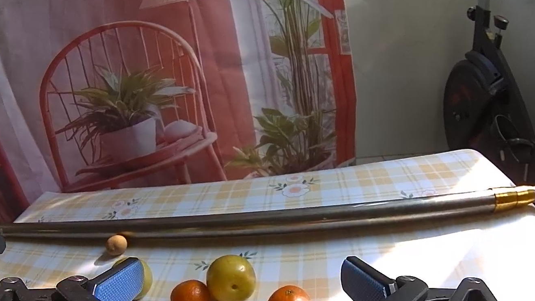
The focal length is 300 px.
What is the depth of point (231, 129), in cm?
81.5
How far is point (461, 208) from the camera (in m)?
0.284
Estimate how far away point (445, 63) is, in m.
1.057
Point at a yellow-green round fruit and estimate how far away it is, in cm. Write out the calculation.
Position in the image: (230, 275)
Edges: (206, 279), (255, 279)
Apparent size = 255 - 206 = 49 px
Real size ≈ 4.5 cm
Distance = focal length * real size / apparent size = 300 * 4.5 / 49 = 27.6 cm
